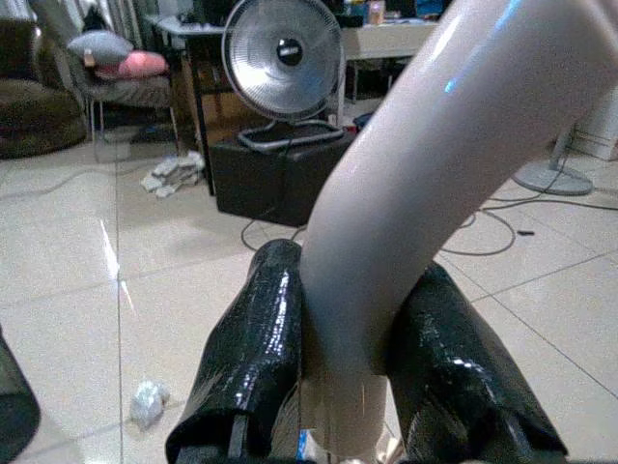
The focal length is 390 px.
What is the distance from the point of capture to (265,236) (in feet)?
4.733

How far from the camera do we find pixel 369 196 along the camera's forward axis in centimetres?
6.1

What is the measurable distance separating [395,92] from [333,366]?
52 millimetres

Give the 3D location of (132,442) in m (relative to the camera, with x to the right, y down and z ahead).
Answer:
(-0.359, 0.438, 0.800)

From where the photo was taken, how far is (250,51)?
1.309 meters

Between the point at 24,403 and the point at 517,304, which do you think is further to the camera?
the point at 517,304

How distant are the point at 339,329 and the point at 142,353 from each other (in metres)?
1.052

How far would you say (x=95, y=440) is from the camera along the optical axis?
2.646ft

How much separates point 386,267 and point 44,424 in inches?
41.26

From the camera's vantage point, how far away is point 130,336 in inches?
40.70

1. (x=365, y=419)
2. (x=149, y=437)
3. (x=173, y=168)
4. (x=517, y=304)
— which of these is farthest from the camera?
(x=173, y=168)

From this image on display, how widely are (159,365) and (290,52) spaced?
3.370 ft

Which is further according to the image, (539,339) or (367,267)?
(539,339)

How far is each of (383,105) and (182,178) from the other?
1.835 metres

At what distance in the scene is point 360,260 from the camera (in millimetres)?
63

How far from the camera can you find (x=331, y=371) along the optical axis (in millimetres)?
78

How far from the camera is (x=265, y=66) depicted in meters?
1.330

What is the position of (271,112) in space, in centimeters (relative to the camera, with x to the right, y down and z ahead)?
(-12.8, -40.4, 137.8)

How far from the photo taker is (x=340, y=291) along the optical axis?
0.067 metres

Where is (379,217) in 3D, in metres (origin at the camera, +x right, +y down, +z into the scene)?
(0.011, -0.002, 0.061)

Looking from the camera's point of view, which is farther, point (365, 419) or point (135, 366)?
point (135, 366)

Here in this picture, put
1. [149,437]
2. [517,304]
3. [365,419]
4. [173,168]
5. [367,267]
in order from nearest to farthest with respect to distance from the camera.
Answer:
1. [367,267]
2. [365,419]
3. [149,437]
4. [517,304]
5. [173,168]

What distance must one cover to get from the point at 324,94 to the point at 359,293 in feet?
4.647
